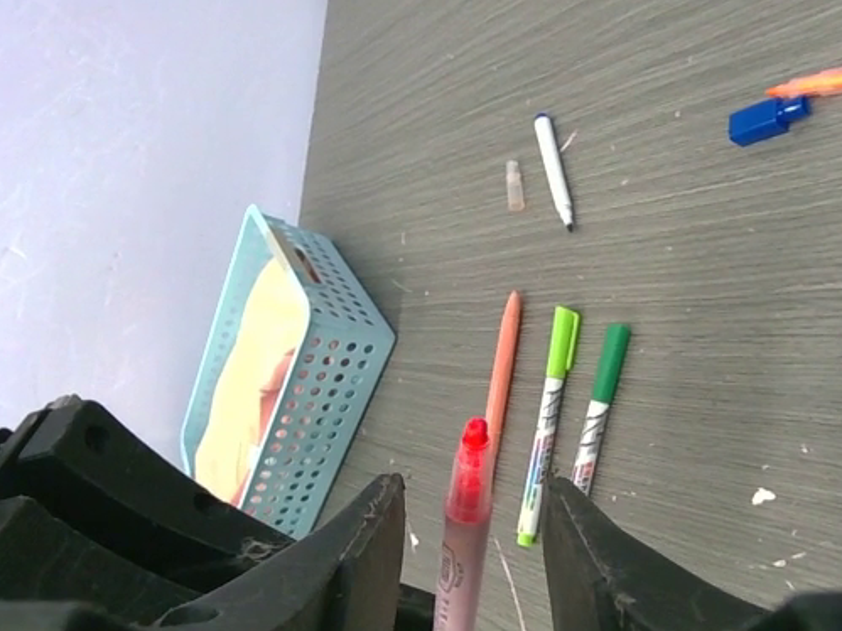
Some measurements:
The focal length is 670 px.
**Question:** Is the TCP nearer the light green pen at 566,321 or the blue basket at 341,355?
**Answer:** light green pen

**Question:** How far in front of the tool tip does the green cap at 608,373 sit along the gripper's axis, ignoring sideways offset (centimetres)?
**Answer:** 15.4

**Question:** How much lateral travel brings the tool tip in line with the green cap at 608,373 (centimetres)? Use signs: + is right.
**Answer:** 7.1

**Question:** The distance from the gripper fingertips to the pink pen at 469,503 is what (centimetres)?
**Answer:** 1.0

